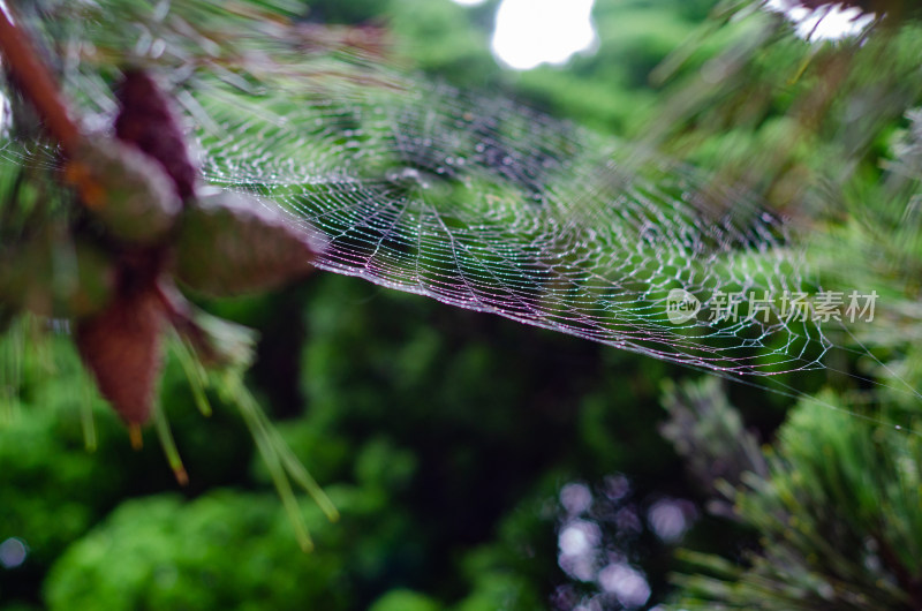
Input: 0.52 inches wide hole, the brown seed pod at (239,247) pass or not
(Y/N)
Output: N
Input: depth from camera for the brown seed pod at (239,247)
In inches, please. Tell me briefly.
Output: Somewhere near 9.4 inches.
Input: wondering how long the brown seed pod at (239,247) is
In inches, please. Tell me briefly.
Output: 1.4 inches, roughly.
